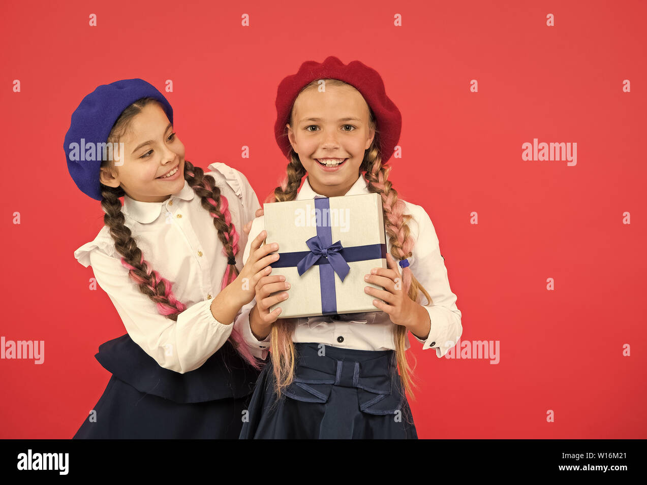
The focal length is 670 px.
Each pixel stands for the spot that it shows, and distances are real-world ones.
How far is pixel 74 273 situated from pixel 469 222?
2191 mm

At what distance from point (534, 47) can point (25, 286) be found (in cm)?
307

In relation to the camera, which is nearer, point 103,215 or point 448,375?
point 103,215

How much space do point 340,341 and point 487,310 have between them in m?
1.73

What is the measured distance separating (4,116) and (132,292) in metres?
1.97

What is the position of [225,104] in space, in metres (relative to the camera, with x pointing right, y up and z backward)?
(-0.52, 0.74, -3.57)

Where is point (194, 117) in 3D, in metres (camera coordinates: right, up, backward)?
(-0.69, 0.67, -3.57)

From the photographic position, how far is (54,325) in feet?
12.3

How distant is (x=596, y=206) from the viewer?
3587 millimetres

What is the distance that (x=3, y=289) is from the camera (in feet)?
12.3

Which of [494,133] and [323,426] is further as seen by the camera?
[494,133]

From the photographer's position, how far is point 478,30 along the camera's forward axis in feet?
11.6

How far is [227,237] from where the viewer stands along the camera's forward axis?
7.71 feet

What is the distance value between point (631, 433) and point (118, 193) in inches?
120

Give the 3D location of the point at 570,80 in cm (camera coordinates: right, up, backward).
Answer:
(131, 86, -354)

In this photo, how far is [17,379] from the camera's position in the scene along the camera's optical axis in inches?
150

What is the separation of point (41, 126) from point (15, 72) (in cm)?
32

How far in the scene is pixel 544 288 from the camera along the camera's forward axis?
362 cm

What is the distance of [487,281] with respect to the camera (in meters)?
3.61

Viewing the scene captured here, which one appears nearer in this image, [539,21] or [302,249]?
[302,249]

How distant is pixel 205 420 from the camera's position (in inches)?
91.4
